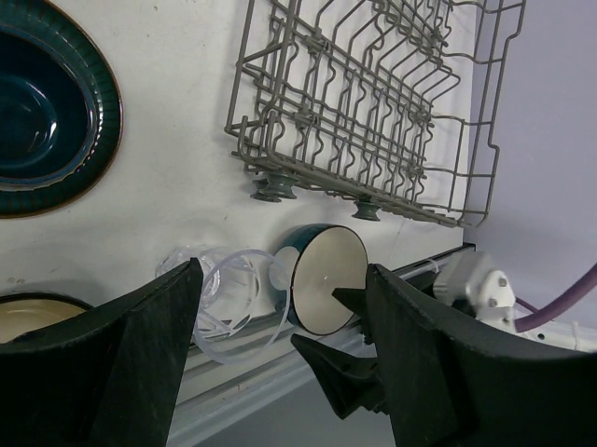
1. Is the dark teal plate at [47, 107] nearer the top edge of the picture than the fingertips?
yes
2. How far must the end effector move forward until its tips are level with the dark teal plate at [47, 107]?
5.0 in
